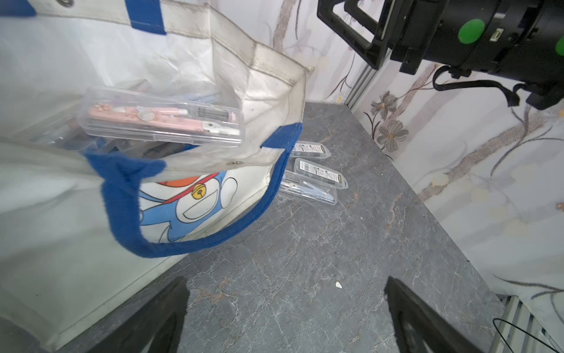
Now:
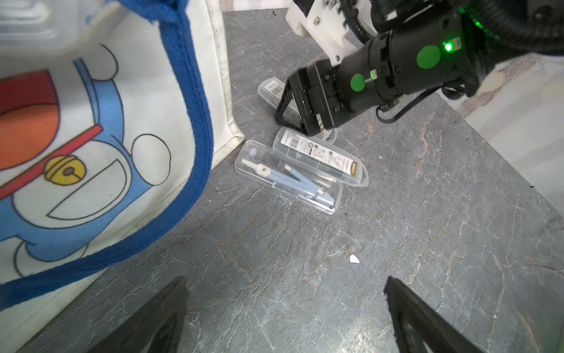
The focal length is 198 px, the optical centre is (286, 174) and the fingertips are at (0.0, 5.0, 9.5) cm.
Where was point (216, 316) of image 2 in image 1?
[247, 302]
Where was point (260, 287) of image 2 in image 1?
[277, 290]
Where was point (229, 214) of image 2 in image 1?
[260, 237]
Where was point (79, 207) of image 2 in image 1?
[194, 212]
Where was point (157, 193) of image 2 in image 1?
[221, 213]
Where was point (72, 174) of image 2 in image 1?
[200, 194]
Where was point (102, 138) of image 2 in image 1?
[217, 177]
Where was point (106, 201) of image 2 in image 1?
[204, 212]
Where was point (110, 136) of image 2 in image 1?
[220, 176]
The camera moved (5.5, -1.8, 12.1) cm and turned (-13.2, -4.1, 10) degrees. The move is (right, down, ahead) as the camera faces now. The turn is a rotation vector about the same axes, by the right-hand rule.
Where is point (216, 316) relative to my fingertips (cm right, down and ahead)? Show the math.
In image 1: (247, 302)
Lens distortion: small
Corrected for the turn = (247, 302) rotated by (13.2, 4.1, -10) degrees = (281, 247)
Disparity in y = 247 - 316 = -69 px
Pixels from centre = 247 - 174 = 73 px
Depth = (focal length × move down - pixels from centre × move ahead) / disparity = (198 × (-1.8) - 73 × 12.1) / (-69) = (-356.4 - 883.3) / (-69) = -1239.7 / (-69) = 18.0 cm
Right of the camera ≈ -6.5 cm
Down from the camera ≈ 12.2 cm
Offset = (right, down, depth) - fingertips = (-6.5, 12.2, 18.0) - (0.0, 5.0, 9.5) = (-6.5, 7.2, 8.5) cm
Between the fingers? no
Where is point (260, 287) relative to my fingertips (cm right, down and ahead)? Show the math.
In image 1: (277, 290)
Lens distortion: small
Corrected for the turn = (277, 290) rotated by (13.2, 4.1, -10) degrees = (306, 234)
Disparity in y = 234 - 287 = -53 px
Pixels from centre = 234 - 174 = 60 px
Depth = (focal length × move down - pixels from centre × move ahead) / disparity = (198 × (-1.8) - 60 × 12.1) / (-53) = (-356.4 - 726) / (-53) = -1082.4 / (-53) = 20.4 cm
Right of the camera ≈ -2.7 cm
Down from the camera ≈ 10.9 cm
Offset = (right, down, depth) - fingertips = (-2.7, 10.9, 20.4) - (0.0, 5.0, 9.5) = (-2.7, 5.9, 10.9) cm
Between the fingers? no
